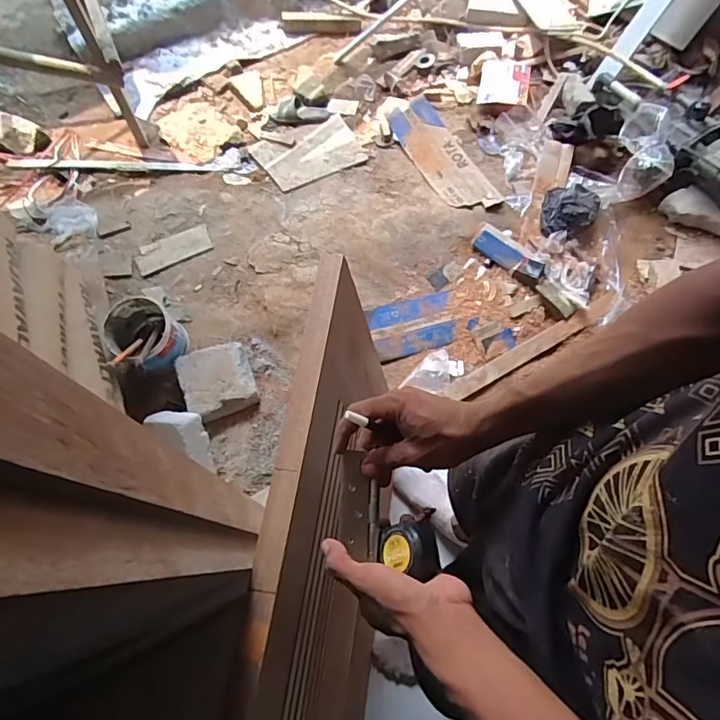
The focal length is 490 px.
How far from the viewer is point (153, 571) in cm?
25.1

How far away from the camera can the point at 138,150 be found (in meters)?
1.747

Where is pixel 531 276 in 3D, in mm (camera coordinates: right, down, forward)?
(537, -261, 1546)

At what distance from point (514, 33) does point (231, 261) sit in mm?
1439

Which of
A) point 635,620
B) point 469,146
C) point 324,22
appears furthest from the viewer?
point 324,22

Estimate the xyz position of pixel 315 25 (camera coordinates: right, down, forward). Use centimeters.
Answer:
(-18.0, -135.6, 197.6)

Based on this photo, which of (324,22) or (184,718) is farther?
(324,22)

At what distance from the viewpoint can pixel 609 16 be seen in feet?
6.162

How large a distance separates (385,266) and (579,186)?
0.699 meters

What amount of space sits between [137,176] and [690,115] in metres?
1.815

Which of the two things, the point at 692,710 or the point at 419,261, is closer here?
the point at 692,710

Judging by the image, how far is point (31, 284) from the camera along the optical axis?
1.108 m

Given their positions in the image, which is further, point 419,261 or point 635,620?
point 419,261

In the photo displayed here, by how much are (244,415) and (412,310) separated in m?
0.595

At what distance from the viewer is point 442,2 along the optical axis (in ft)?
6.604

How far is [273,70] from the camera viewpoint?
1.928m

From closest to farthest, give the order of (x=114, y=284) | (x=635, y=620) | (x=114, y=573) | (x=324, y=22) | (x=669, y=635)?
(x=114, y=573) < (x=669, y=635) < (x=635, y=620) < (x=114, y=284) < (x=324, y=22)

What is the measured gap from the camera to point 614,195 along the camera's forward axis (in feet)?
5.408

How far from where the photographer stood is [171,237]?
1.591 meters

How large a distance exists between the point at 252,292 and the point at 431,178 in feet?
2.448

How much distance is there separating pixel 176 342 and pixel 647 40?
1962mm

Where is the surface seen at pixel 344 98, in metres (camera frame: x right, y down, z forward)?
(-0.061, -1.014, 1.894)

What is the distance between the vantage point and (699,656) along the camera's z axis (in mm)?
230
